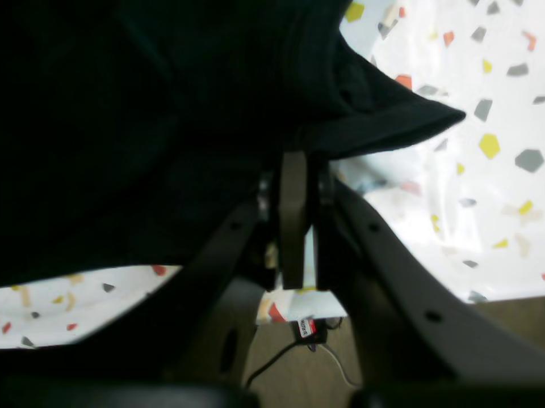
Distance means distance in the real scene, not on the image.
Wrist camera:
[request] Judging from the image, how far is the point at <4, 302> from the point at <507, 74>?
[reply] 38.1 cm
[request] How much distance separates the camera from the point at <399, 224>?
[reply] 18.3 cm
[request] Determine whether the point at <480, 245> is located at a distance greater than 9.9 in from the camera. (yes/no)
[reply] no
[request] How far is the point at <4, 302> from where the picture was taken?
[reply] 26.1 cm
